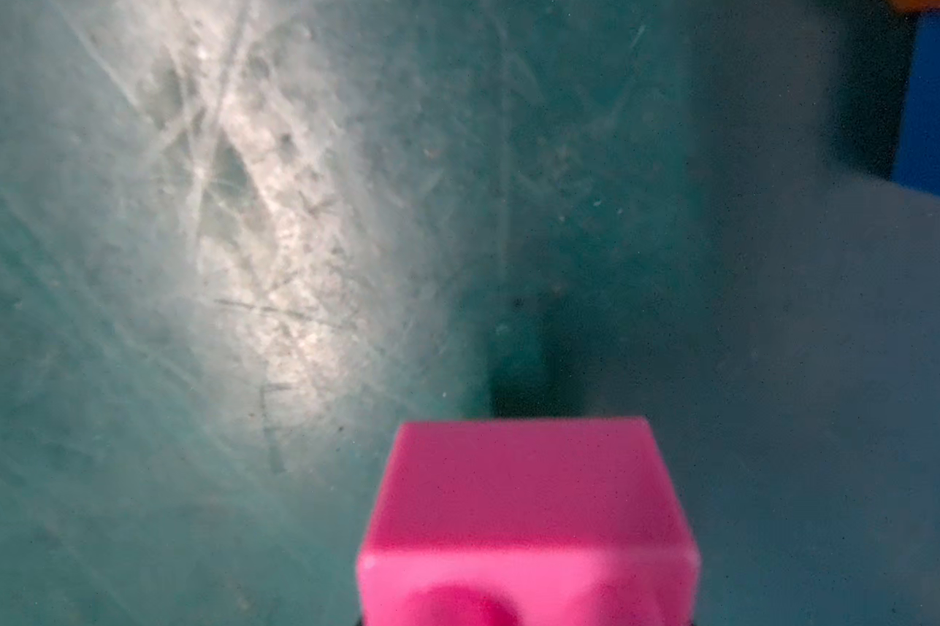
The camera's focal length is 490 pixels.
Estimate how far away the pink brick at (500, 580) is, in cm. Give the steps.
Physical size ≈ 4.2 cm
Edge pixels: (358, 580), (697, 580)
Size in pixels = 697 − 358 = 339 px
Depth = focal length × physical size ÷ size in pixels = 490 × 4.2 ÷ 339 = 6.1 cm
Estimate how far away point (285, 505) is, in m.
0.10
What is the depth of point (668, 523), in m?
0.06
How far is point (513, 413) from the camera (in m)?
0.10
